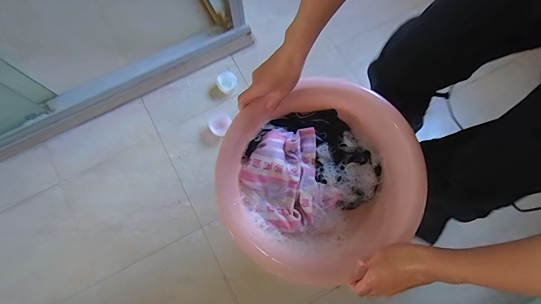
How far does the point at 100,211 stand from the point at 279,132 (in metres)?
0.628

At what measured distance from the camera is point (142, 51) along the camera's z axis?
139.4 cm

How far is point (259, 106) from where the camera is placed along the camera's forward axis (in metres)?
0.542

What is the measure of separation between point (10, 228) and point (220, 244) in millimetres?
561

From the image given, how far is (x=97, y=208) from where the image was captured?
36.62 inches

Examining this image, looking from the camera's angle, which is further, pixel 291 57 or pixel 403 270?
pixel 291 57

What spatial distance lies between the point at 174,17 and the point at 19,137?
77.7 centimetres

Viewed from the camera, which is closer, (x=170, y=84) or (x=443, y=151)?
(x=443, y=151)

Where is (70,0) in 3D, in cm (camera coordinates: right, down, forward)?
(-69.9, -53.2, 118.7)

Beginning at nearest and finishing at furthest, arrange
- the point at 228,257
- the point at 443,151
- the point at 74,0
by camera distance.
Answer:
1. the point at 443,151
2. the point at 228,257
3. the point at 74,0

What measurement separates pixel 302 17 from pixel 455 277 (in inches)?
14.20

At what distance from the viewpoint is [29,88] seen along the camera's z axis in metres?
0.872

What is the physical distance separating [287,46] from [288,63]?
0.022 metres

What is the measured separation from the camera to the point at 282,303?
0.857 m

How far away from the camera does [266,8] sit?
3.635ft

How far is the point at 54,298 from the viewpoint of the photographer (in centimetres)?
84.4

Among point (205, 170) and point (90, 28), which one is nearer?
point (205, 170)

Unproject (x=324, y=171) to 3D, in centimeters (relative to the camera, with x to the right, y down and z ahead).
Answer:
(9.4, 3.4, 59.6)

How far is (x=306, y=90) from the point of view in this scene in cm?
57.4

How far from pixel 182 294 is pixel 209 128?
1.435 ft

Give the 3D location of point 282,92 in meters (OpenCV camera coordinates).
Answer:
(0.018, -0.090, 0.513)

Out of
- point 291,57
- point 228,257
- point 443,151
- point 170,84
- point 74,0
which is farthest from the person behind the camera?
point 74,0

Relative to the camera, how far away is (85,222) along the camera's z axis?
91.9 cm
